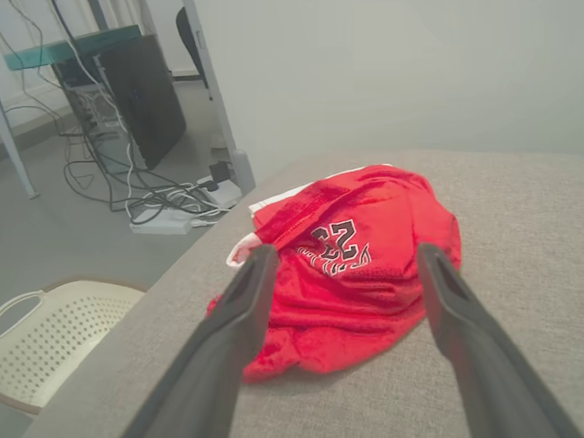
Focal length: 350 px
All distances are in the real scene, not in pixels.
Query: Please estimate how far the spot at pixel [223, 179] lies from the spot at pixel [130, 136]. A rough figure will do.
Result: 0.47 metres
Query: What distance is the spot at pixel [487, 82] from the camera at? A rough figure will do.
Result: 0.58 metres
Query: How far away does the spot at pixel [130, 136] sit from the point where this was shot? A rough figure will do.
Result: 1.51 metres
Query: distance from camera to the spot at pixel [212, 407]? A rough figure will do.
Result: 0.07 metres
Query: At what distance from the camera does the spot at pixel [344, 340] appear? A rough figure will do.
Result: 0.20 metres
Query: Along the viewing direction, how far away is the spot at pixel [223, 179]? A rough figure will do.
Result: 1.33 metres
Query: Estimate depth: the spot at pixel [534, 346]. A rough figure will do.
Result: 0.18 metres
